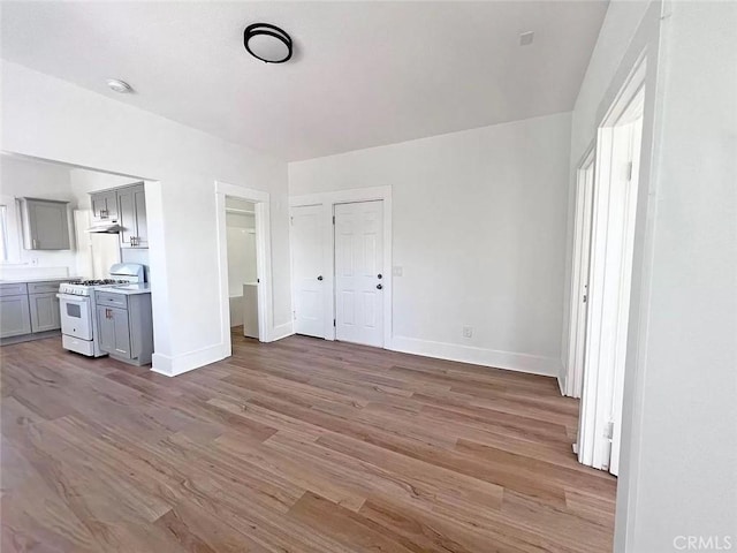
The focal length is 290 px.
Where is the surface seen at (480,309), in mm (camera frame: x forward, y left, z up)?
(3455, -1316, -385)

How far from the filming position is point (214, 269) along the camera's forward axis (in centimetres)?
367

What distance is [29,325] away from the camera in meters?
4.57

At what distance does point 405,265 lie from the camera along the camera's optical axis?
3881mm

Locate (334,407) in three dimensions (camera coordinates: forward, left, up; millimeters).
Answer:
(2594, 299, -1150)

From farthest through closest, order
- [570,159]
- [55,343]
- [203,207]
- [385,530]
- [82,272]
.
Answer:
[82,272] > [55,343] > [203,207] > [570,159] > [385,530]

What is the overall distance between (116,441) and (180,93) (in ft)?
9.35

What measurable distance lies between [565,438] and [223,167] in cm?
442

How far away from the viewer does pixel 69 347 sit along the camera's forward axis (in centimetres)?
404

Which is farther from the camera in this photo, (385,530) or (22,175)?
(22,175)

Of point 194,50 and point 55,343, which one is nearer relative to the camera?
point 194,50

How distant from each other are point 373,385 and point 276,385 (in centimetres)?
99

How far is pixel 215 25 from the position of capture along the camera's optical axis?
5.88 ft

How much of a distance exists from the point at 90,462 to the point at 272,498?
51.5 inches

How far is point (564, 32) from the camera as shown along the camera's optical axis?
185 centimetres

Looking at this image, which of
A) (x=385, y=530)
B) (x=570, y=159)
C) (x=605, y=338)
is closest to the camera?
(x=385, y=530)

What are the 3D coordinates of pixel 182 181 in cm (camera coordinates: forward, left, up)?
(330, 208, 106)

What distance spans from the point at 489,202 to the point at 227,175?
324cm

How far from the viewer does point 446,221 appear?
359 centimetres

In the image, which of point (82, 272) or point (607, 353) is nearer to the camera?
point (607, 353)

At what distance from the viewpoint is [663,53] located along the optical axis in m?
0.89

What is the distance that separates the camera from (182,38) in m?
1.90

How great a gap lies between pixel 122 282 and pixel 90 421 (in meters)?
2.51
